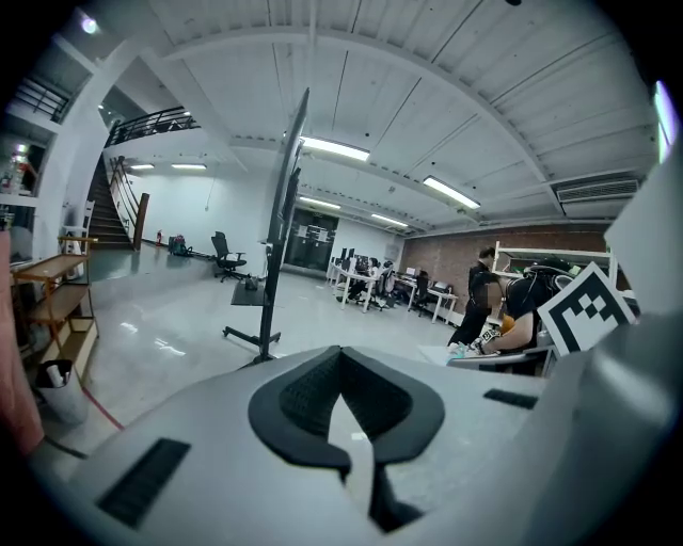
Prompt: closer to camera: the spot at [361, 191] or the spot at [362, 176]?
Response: The spot at [362, 176].

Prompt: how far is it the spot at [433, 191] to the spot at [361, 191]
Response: ~6 feet.

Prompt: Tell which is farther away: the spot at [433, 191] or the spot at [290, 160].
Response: The spot at [433, 191].

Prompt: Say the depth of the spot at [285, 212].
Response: ~3 feet.

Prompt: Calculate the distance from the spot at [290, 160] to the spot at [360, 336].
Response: ~7 feet.

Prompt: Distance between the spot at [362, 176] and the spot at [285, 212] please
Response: ~10 feet.

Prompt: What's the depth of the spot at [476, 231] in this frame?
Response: ~12 feet.

